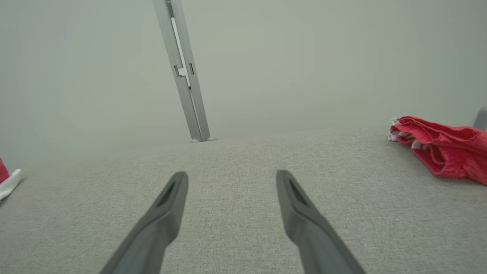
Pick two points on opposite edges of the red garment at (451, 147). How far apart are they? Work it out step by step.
True size ≈ 6.0 cm
Opposite edges: (446, 177), (455, 127)
Apparent size = √((455 - 446)² + (177 - 127)²) = 51 px
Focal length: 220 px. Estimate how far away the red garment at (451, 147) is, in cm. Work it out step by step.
Depth = focal length · true size / apparent size = 220 · 6.0 / 51 = 25.9 cm
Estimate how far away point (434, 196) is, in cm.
24.2
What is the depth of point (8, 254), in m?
0.277
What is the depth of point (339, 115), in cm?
74.3
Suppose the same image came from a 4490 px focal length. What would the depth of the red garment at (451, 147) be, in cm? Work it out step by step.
Depth = focal length · true size / apparent size = 4490 · 6.0 / 51 = 528.2 cm
